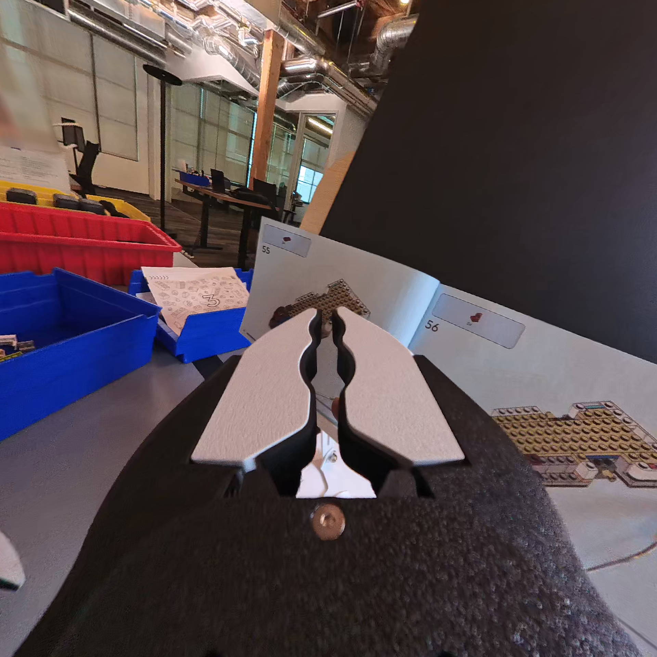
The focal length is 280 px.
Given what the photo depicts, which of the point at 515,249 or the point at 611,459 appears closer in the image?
the point at 611,459

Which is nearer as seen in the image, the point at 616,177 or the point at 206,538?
the point at 206,538

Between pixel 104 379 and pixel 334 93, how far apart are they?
5463mm

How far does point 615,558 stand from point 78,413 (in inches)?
19.86

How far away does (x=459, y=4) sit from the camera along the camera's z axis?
0.213 m

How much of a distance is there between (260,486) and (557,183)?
22.5cm

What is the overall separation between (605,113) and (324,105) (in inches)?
218.46

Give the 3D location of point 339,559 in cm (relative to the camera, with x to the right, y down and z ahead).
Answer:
(0.2, 3.8, 4.5)

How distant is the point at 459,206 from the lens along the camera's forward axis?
0.195 meters

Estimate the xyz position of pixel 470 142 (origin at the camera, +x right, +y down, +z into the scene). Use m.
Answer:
(0.101, -0.132, 0.196)

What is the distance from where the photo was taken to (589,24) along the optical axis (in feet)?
0.551

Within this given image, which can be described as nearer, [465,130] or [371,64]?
[465,130]

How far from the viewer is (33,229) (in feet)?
2.152

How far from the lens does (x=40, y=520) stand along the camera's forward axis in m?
0.246

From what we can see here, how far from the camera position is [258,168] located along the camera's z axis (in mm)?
3937

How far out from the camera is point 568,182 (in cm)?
16.5

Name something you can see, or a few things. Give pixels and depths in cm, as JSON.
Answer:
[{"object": "open instruction booklet", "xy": [533, 373], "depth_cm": 16.3}, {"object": "red bin", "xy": [89, 245], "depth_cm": 54.7}, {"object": "large black panel", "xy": [515, 160], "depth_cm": 18.1}]

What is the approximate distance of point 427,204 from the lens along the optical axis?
8.16 inches
